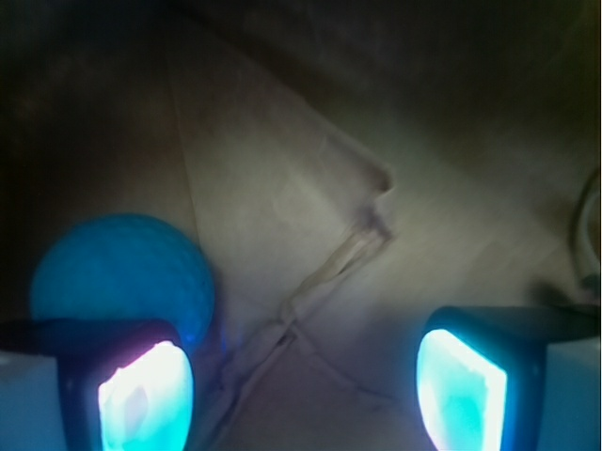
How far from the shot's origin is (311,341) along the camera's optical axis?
9.1 cm

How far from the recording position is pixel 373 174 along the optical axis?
0.299 ft

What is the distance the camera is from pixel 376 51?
87 mm

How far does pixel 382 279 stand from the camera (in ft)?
0.30

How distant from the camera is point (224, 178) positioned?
0.298 feet

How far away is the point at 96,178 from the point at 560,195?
0.454ft

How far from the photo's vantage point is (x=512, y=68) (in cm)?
8.6

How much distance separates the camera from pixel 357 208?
0.09 metres

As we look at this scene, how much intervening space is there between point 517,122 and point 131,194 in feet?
0.38

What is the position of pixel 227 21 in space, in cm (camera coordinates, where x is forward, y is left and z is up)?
(8.8, 1.7, 6.2)

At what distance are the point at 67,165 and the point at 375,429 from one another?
0.12 metres

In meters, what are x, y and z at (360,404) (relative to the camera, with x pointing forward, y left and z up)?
(0.091, -0.022, -0.052)

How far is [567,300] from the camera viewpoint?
0.293 ft

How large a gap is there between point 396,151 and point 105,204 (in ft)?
0.29

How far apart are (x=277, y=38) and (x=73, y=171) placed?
0.236 ft

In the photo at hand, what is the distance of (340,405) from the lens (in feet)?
0.30

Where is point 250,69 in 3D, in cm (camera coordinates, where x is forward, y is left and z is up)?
(9.0, 1.0, 4.8)

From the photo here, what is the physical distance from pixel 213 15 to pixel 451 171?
3.32 inches
